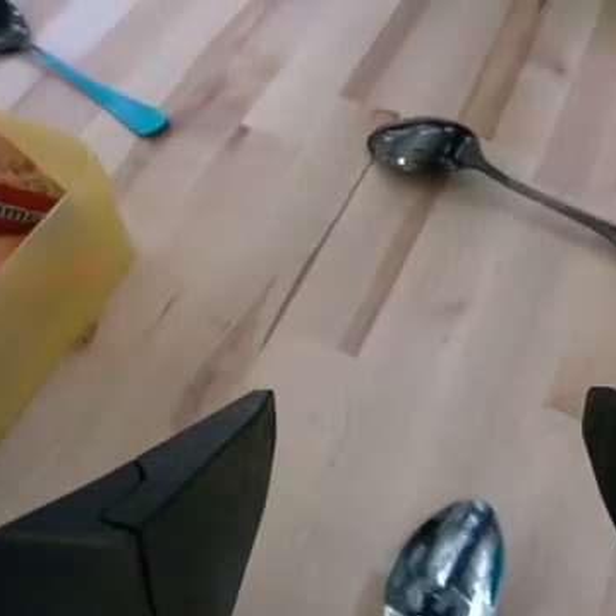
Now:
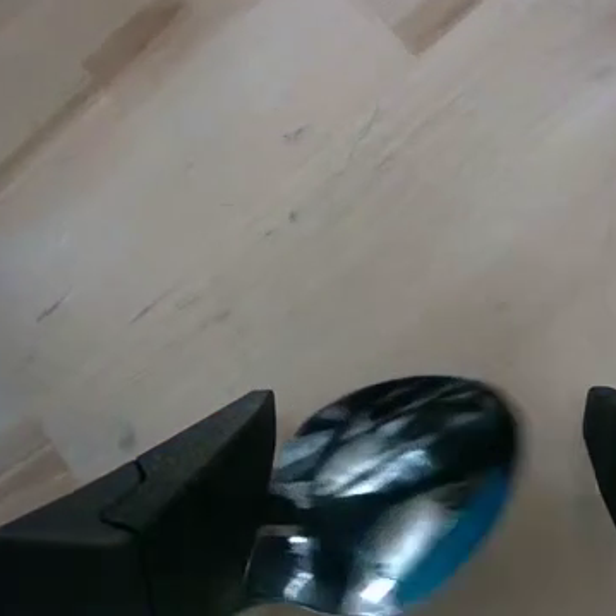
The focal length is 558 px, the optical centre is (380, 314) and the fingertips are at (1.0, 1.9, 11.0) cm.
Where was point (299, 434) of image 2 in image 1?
[408, 548]
